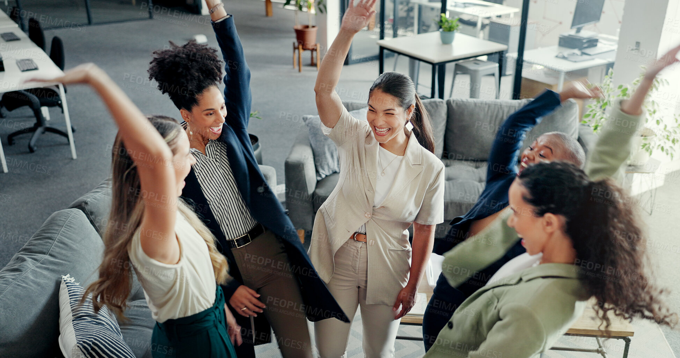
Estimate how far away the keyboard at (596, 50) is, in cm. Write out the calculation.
Edges: (582, 53), (613, 46)
Actual size ≈ 30.8 cm
Size in the image = √((613 − 582)² + (53 − 46)²) = 32 px
Focal length ≈ 480 px
Depth = focal length × actual size ÷ size in the image = 480 × 30.8 ÷ 32 = 462.0 cm
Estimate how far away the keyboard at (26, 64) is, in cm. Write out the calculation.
Edges: (17, 66), (36, 64)
Actual size ≈ 17.8 cm
Size in the image = √((36 − 17)² + (66 − 64)²) = 19 px
Depth = focal length × actual size ÷ size in the image = 480 × 17.8 ÷ 19 = 449.7 cm
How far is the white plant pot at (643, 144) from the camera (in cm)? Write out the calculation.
Edges: (647, 127), (636, 165)
Actual size ≈ 29.1 cm
Size in the image = √((647 − 636)² + (165 − 127)²) = 40 px
Depth = focal length × actual size ÷ size in the image = 480 × 29.1 ÷ 40 = 349.2 cm
